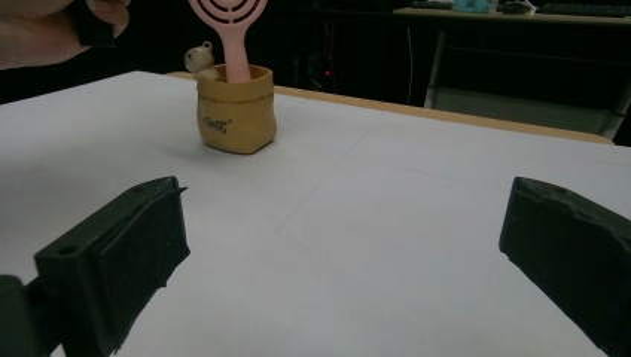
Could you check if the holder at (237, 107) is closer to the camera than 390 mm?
yes
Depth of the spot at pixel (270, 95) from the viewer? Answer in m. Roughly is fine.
about 0.33 m
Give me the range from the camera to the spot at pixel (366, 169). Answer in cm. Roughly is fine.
about 31 cm
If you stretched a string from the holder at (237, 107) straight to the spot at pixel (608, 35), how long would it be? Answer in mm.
about 1042 mm
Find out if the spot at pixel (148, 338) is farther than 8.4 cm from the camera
yes
